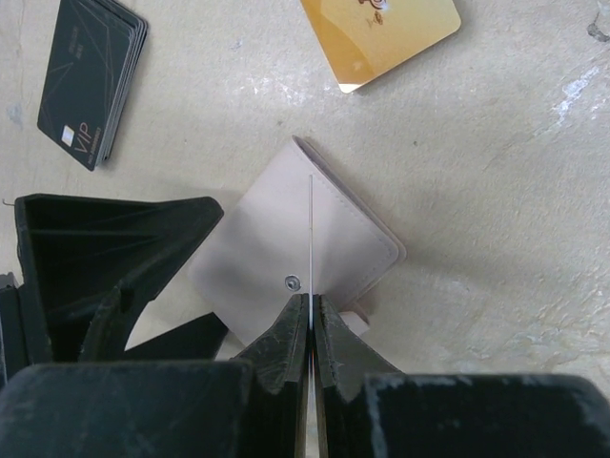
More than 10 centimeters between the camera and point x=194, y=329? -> Yes
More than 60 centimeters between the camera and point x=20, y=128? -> No
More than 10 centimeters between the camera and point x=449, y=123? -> Yes
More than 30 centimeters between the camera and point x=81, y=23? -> No
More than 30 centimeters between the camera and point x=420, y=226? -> No
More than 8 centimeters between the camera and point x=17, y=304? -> Yes
